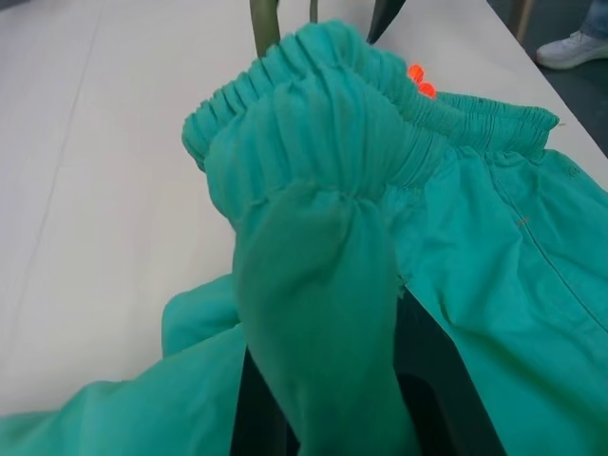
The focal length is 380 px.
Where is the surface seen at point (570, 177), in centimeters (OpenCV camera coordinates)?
(11.8, -2.3, 16.3)

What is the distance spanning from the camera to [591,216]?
0.484 ft

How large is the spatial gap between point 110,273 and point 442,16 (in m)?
0.319

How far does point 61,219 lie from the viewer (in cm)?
29.3

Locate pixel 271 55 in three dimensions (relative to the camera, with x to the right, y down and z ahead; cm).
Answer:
(-0.6, -3.5, 7.4)

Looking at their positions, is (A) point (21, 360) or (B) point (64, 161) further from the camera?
(B) point (64, 161)

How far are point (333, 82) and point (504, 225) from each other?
108 millimetres

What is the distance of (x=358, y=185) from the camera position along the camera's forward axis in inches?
2.61

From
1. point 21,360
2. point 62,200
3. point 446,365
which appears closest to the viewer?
point 446,365

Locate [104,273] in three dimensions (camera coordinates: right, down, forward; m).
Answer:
(-0.136, 0.029, 0.254)

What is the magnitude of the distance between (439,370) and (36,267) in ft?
0.997

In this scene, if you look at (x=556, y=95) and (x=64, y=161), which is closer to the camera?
(x=556, y=95)

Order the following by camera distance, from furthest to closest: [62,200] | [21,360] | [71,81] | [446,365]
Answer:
[71,81], [62,200], [21,360], [446,365]

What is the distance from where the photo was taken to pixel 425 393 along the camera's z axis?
2.39 inches

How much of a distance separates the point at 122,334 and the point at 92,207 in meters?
0.117

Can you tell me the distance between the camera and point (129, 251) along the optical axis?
0.258 metres

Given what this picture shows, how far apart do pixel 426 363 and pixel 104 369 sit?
214 mm

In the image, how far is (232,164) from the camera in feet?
0.213

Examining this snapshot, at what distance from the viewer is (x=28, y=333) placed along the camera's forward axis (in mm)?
245

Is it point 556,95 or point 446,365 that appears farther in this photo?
point 556,95

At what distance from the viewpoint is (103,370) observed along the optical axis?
0.217m

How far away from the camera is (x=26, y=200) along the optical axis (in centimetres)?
31.6

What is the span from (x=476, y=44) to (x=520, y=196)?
0.591 feet
